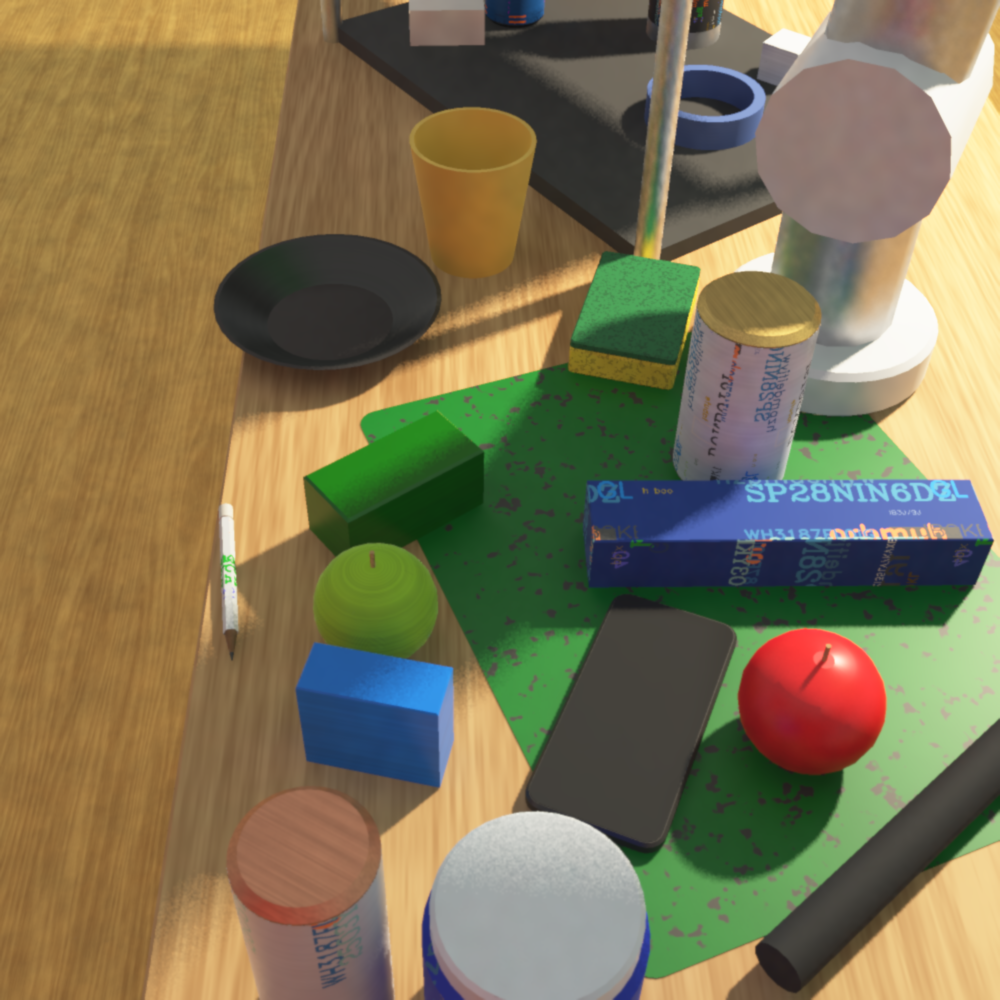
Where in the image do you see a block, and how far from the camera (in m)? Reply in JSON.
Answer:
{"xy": [396, 487], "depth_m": 0.694}

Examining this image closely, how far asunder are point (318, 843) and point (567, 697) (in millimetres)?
223

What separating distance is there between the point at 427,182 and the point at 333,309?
0.105 m

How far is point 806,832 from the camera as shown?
1.972 ft

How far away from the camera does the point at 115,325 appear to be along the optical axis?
2063mm

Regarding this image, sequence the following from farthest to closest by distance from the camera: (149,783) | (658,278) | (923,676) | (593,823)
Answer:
1. (149,783)
2. (658,278)
3. (923,676)
4. (593,823)

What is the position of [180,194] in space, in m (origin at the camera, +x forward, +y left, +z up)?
(2.336, 0.577, 0.552)

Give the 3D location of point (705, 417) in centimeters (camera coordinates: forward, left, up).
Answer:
(71.4, -11.3, 4.6)

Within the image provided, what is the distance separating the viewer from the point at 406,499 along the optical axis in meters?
0.698

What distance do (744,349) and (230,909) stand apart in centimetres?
37.0

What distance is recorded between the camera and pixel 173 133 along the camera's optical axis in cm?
248.7

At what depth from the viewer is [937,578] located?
2.315ft

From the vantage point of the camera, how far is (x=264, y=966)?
460mm

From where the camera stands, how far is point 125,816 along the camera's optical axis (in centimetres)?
144.0

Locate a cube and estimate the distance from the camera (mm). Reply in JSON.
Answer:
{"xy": [780, 55], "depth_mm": 1064}

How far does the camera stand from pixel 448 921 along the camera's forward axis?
1.508ft

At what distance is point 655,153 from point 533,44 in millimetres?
344

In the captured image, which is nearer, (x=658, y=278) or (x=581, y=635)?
(x=581, y=635)

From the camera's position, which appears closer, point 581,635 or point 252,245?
point 581,635
